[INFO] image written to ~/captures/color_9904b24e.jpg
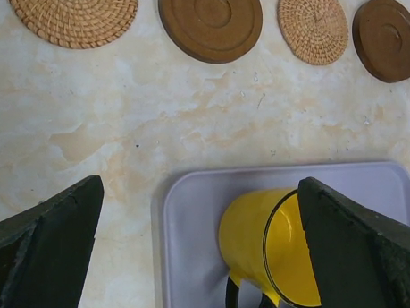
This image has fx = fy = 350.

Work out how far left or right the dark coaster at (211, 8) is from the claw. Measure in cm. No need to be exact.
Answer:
right by 1 centimetre
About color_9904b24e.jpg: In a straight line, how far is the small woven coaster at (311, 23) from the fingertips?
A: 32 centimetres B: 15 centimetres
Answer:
A
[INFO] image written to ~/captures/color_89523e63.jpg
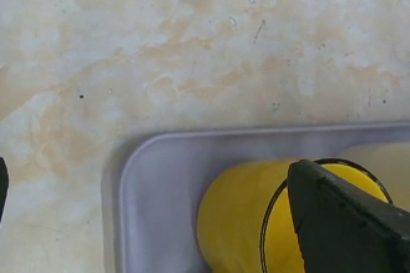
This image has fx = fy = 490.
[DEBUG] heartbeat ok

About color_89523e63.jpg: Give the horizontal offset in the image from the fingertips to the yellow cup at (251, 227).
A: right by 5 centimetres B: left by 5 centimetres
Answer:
A
